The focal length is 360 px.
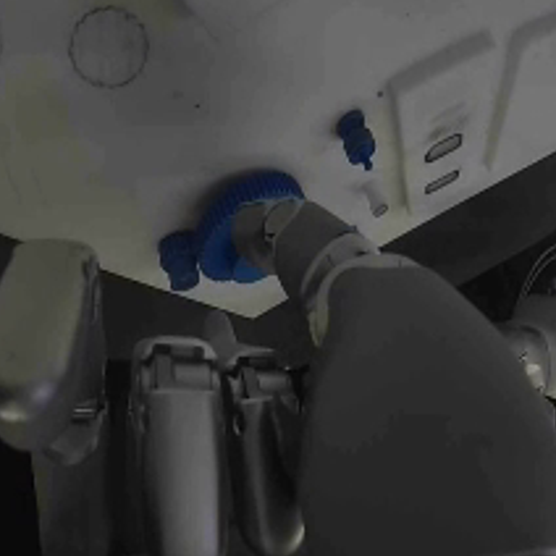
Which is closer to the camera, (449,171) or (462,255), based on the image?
(449,171)

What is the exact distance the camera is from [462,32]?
11.8 centimetres

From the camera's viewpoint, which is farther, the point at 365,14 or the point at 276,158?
the point at 276,158

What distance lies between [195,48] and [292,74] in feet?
0.117

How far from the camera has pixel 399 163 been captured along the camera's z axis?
0.186 metres

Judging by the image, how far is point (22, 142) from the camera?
0.096m

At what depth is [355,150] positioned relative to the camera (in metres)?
0.144

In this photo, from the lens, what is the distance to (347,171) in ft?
0.595

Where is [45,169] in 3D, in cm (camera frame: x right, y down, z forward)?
(-8.3, -3.2, 10.9)

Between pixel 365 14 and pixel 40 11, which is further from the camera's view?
pixel 365 14

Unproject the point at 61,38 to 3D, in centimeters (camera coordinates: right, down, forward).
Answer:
(-5.9, -5.2, 7.8)

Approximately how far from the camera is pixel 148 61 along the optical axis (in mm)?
95

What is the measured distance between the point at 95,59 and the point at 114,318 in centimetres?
17.6

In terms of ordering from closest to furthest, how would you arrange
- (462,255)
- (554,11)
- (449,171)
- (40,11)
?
(40,11) → (554,11) → (449,171) → (462,255)

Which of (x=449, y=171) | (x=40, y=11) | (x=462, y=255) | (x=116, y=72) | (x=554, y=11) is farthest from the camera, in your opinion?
(x=462, y=255)

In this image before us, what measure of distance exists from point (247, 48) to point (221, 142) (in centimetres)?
3.8

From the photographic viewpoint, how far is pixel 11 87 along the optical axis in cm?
8.1

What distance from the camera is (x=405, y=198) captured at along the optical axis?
225mm

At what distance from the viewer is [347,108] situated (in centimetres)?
14.2

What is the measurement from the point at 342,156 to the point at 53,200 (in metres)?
0.130

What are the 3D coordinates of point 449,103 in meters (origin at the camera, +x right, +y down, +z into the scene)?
(0.080, -0.068, 0.148)

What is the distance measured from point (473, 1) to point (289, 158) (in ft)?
0.310
